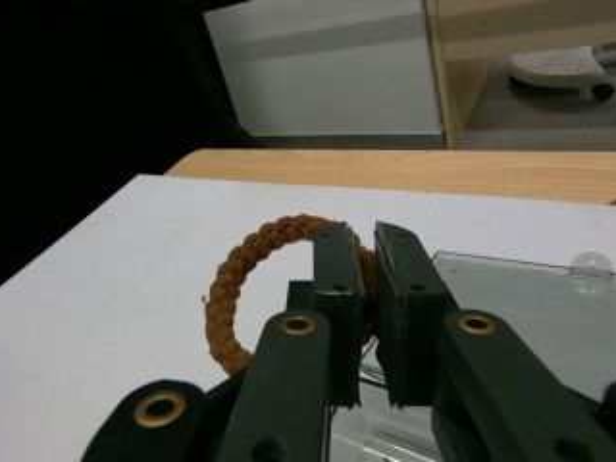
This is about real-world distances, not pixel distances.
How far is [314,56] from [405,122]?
0.392m

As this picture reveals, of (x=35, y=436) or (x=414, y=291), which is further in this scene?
(x=35, y=436)

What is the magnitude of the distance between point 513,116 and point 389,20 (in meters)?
0.597

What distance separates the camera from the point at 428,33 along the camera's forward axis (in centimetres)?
127.4

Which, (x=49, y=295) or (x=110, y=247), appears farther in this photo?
(x=110, y=247)

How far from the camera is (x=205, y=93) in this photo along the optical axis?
144.1 cm

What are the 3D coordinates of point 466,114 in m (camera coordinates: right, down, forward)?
(0.607, -0.445, 1.571)

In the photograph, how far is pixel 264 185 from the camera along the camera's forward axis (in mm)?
444

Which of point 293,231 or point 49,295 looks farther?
point 49,295

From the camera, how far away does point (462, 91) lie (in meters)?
1.503

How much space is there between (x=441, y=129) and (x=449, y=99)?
0.112 metres

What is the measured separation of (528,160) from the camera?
1.215ft

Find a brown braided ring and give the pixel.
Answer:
(249, 262)

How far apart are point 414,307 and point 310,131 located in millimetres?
1637

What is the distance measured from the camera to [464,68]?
150.7cm

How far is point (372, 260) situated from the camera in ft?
0.317

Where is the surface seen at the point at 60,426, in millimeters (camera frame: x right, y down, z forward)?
(-164, 130, 282)

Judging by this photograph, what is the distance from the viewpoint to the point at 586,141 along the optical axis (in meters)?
1.272
